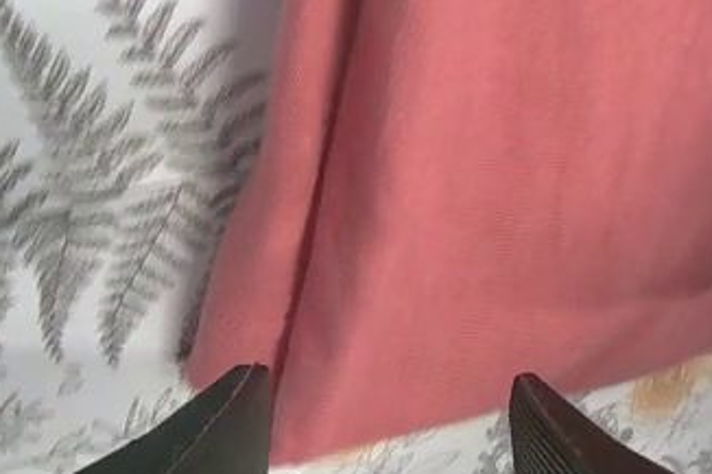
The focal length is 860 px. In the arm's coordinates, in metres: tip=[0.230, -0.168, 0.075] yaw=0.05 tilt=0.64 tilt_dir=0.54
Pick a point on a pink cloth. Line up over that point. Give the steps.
Pink cloth: at (658, 31)
Going straight down, the gripper lands at: (270, 273)
Error right in the image ≈ 0.094 m
Error up in the image ≈ 0.038 m
Image right, in the arm's axes = (cos(yaw), sin(yaw)) = (cos(0.05), sin(0.05)) = (0.999, 0.050)
Image up, in the arm's axes = (-sin(yaw), cos(yaw)) = (-0.050, 0.999)
Move = error right × image right + error up × image up = 0.094 × (0.999, 0.050) + 0.038 × (-0.050, 0.999) = (0.092, 0.043) m
Target = tip + move = (0.230, -0.168) + (0.092, 0.043) = (0.322, -0.125) m
Length of the move = √(0.092² + 0.043²) = 0.102 m
Lined up before moving (within 0.02 m)? 0.102 ≥ 0.02, so no
